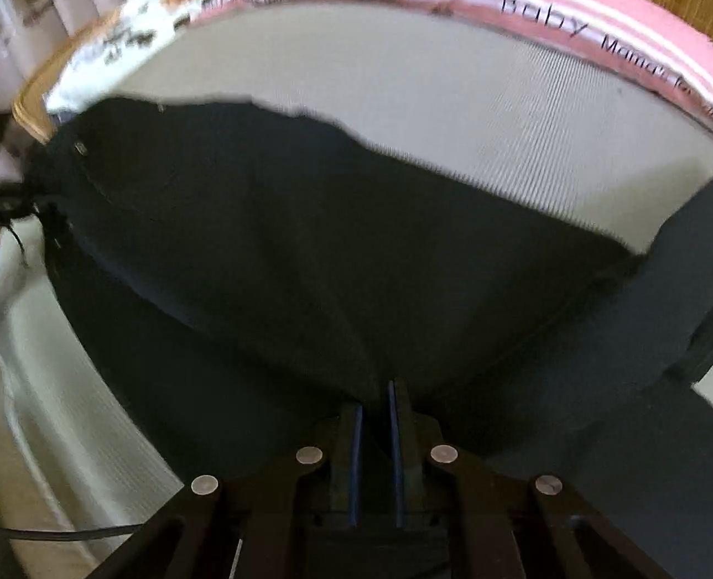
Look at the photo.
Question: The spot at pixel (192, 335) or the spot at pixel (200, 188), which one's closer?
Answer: The spot at pixel (192, 335)

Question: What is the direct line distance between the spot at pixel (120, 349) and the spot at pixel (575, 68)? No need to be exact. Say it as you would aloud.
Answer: Forty-seven centimetres

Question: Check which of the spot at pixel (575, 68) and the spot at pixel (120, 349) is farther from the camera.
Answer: The spot at pixel (575, 68)

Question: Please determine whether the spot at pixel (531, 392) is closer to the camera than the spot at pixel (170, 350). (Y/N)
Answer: Y

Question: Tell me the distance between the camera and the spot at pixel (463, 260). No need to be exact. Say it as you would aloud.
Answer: Sixteen centimetres

